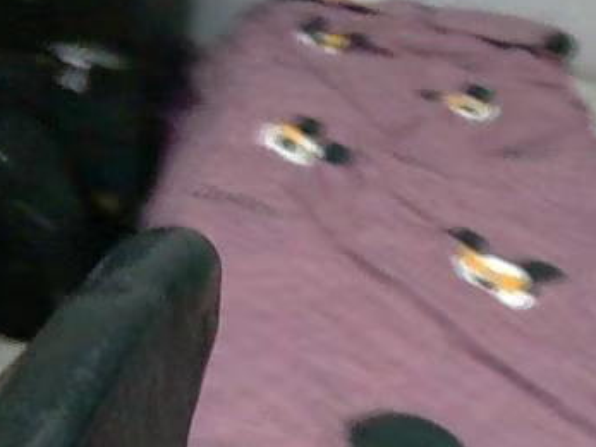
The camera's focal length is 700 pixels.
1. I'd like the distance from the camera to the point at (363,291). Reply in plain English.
I'd say 0.666 metres.
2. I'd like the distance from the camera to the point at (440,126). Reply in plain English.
I'd say 1.000 metres.
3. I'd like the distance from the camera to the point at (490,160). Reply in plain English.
I'd say 0.933 metres.
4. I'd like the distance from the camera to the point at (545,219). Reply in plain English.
I'd say 0.818 metres.
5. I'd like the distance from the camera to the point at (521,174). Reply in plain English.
I'd say 0.910 metres.
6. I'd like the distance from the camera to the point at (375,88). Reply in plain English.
I'd say 1.079 metres.
